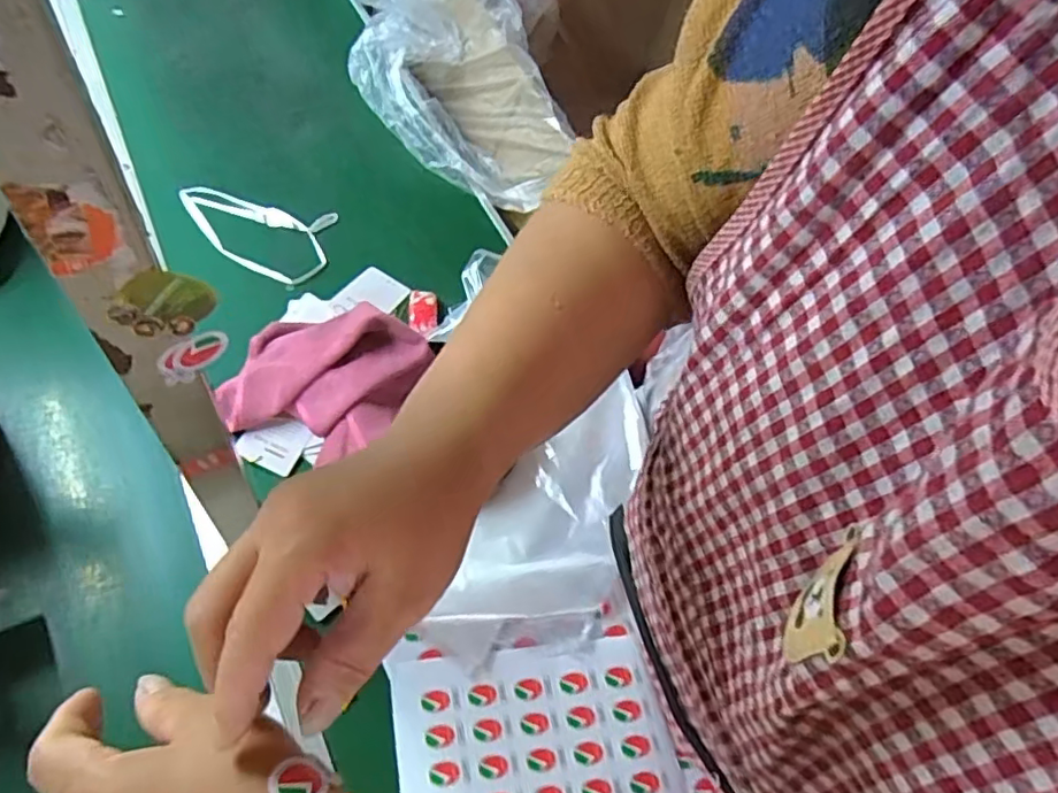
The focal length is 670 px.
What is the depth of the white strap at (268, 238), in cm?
66.8
